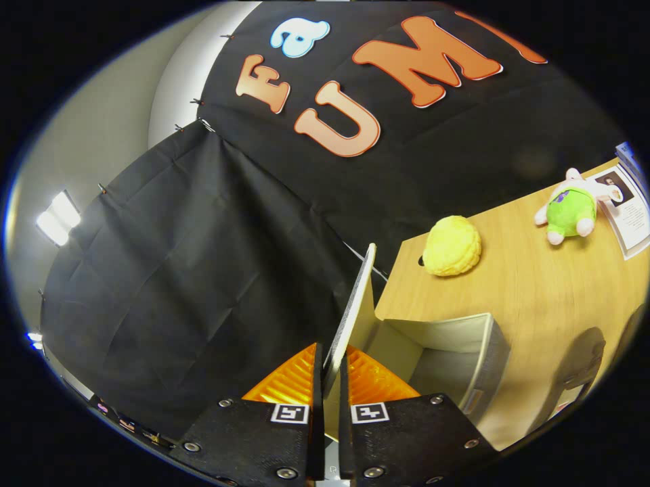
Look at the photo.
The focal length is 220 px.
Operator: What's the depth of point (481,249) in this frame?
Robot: Roughly 48.4 cm.
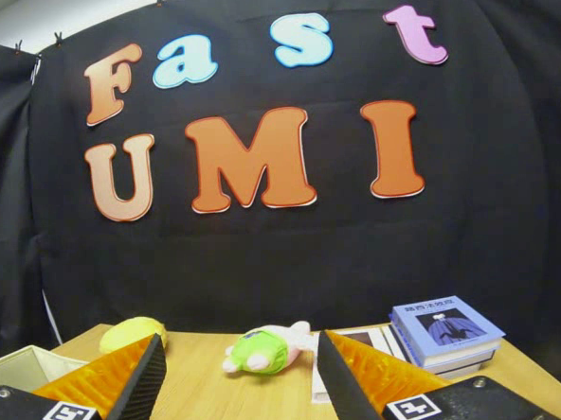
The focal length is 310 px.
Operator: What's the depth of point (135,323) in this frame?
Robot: Roughly 64.8 cm.
